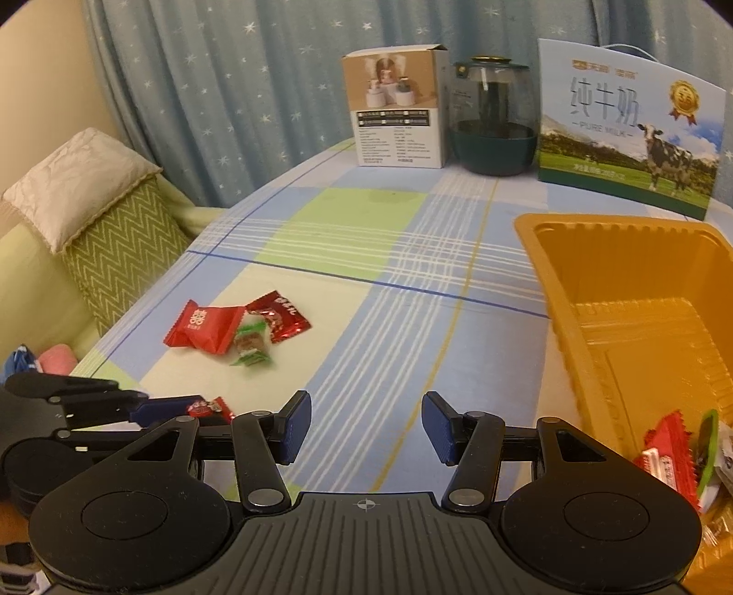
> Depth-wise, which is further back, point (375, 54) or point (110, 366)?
point (375, 54)
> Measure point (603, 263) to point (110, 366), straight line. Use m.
roughly 0.447 m
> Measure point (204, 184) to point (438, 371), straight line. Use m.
roughly 1.182 m
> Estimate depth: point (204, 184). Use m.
roughly 1.076 m
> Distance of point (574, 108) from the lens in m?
roughly 0.307 m
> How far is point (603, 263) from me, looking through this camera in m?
roughly 0.209 m
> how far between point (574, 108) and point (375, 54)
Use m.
roughly 0.271 m
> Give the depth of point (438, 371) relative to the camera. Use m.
roughly 0.220 m
